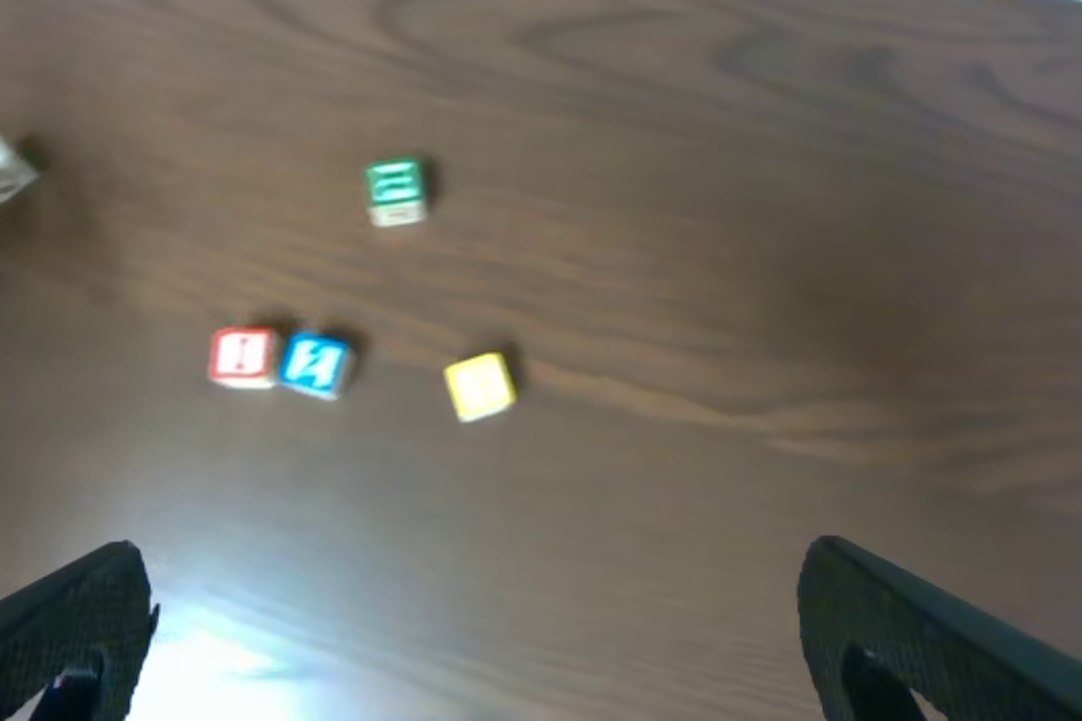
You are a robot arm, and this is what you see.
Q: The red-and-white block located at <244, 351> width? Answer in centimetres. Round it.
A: 4
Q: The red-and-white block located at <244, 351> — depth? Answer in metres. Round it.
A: 0.39
